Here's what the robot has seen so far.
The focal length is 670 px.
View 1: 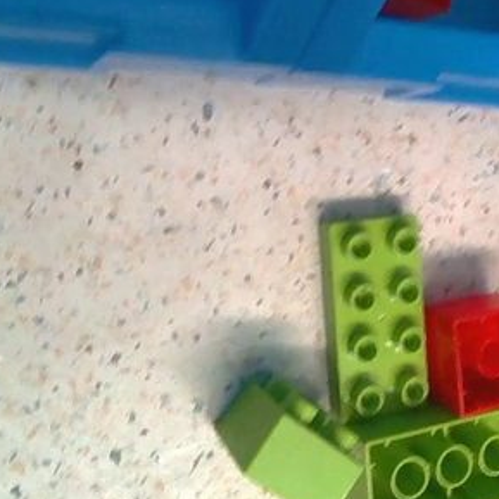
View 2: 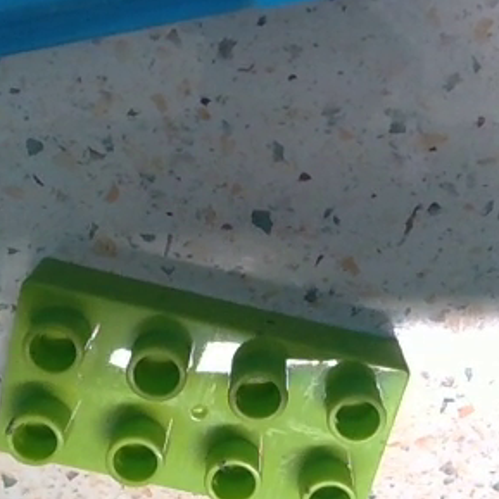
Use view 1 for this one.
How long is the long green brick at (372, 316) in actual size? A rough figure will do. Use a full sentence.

Lengthwise, the long green brick at (372, 316) comes in at around 6 centimeters.

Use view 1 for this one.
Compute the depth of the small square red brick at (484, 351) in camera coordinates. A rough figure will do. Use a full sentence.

In camera coordinates, the small square red brick at (484, 351) has a depth of 21 centimeters.

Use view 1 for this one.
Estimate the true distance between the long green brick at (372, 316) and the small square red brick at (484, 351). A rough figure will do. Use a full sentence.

The actual distance between the long green brick at (372, 316) and the small square red brick at (484, 351) is close to 4 centimeters.

